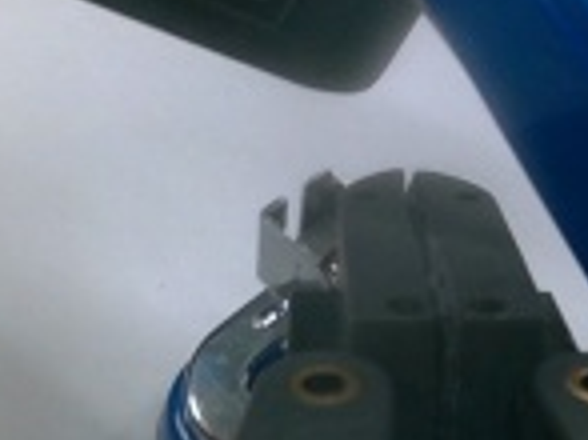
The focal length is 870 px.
Query: If you measured straight from the spot at pixel (390,146) to the spot at pixel (118,334) with a ruler, what would you get?
(A) 16.6 centimeters (B) 7.6 centimeters
Result: B
Query: The spot at pixel (290,26): more than 4.7 centimeters from the lens or not?
(A) Yes (B) No
Result: A
Query: Where along the depth axis is the spot at pixel (202,130), counting from the camera?
(A) 13.6 centimeters (B) 20.1 centimeters
Result: B
Query: Tell me how far into the scene the spot at pixel (6,62) sits, measured from the camera.
(A) 21.9 centimeters (B) 34.2 centimeters
Result: A
Query: I want to know how far the spot at pixel (390,146) is from the camera.
(A) 43.3 centimeters (B) 19.9 centimeters (C) 9.1 centimeters
Result: B
Query: Estimate depth: the spot at pixel (118,334).
(A) 9.4 centimeters (B) 16.0 centimeters
Result: B
Query: Range to the spot at pixel (486,422)?
(A) 7.2 centimeters (B) 3.4 centimeters
Result: A
